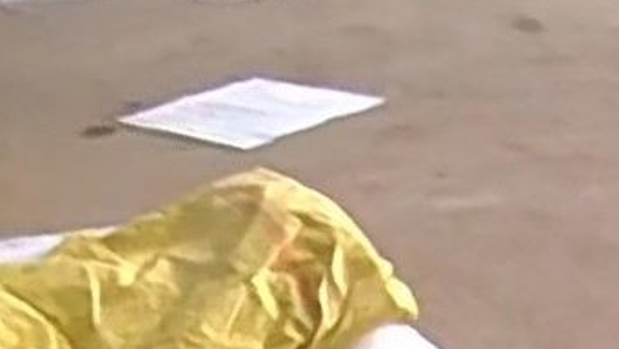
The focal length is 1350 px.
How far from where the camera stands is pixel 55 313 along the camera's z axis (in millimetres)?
1052

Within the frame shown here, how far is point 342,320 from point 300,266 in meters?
0.076

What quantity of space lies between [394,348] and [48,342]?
0.260 meters

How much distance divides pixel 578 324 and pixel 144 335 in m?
0.783

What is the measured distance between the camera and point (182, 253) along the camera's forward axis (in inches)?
43.20

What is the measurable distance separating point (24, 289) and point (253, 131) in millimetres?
1599

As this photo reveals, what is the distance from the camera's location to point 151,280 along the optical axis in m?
1.066

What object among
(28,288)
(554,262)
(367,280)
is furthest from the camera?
(554,262)

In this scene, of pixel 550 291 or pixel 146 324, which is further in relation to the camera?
pixel 550 291

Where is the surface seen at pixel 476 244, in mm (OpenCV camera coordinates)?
(234, 98, 1894)

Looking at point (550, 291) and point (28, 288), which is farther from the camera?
point (550, 291)

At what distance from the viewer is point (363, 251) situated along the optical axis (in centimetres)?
99.3

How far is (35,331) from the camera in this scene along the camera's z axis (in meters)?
1.023

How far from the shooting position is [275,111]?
2.817 meters

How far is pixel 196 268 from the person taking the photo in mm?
1062

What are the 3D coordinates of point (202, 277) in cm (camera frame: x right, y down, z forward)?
(-8.2, 7.8, 103.2)

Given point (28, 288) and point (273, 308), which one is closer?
point (273, 308)

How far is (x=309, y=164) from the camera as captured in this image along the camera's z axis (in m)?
2.502

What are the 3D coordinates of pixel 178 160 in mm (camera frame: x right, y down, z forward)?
(-227, -23, 2363)

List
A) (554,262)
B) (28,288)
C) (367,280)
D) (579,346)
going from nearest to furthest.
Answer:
(367,280)
(28,288)
(579,346)
(554,262)

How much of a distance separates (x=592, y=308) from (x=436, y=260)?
270 millimetres

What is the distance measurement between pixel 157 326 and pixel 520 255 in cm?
93.3

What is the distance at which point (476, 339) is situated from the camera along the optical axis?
163.0 centimetres
